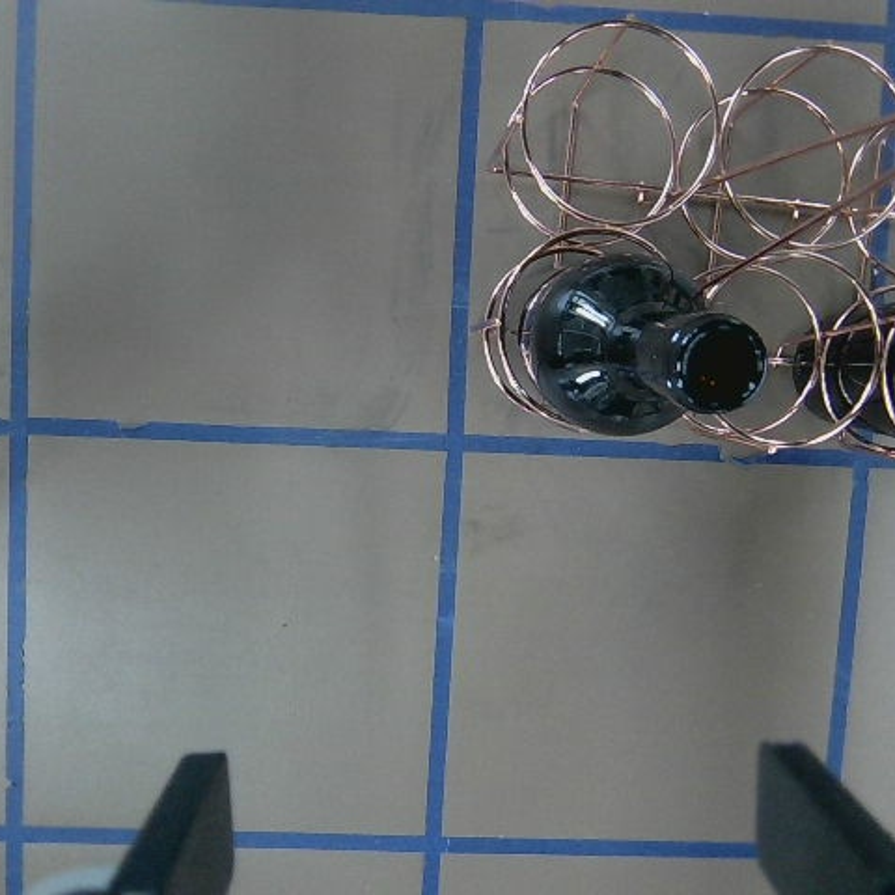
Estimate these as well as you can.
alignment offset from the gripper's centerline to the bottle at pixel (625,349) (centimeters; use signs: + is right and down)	6, -8
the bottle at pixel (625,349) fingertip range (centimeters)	18
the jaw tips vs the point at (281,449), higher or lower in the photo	lower
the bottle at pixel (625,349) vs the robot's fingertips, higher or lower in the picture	higher
